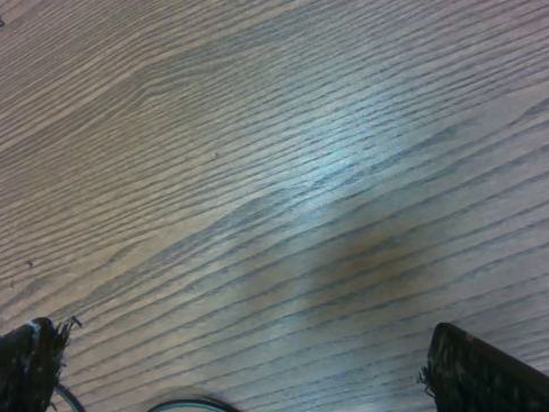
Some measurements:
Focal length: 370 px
> What's the distance to the point at (102, 366) from the camera position? Tell me briefly.
The camera is 9.0 in from the point at (102, 366).
> Let me know the depth of the point at (500, 300). Tell me briefly.
It's about 7.2 in away.
> Find the depth of the point at (391, 275). Tell me briefly.
The depth is 7.6 in.
> distance from camera to the point at (148, 299)? Tell me briefly.
I'd estimate 8.8 in.
> Is the camera more than 11 in away from the point at (305, 357)?
no
> How far from the camera would you say the point at (344, 323) is? Tell me briefly.
The camera is 7.8 in from the point at (344, 323).
> Please report the distance between the lens and the point at (189, 76). Tell me briefly.
About 8.6 in.
